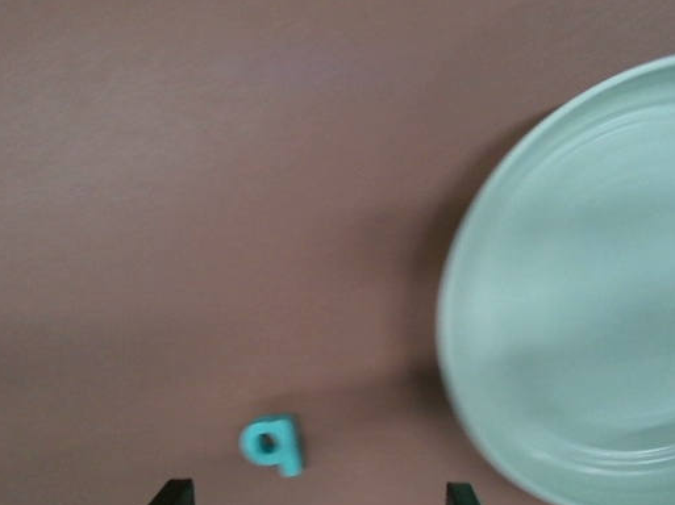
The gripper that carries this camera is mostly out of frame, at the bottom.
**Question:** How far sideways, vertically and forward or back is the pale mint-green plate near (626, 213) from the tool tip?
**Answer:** right 12.7 cm, up 9.6 cm and forward 6.4 cm

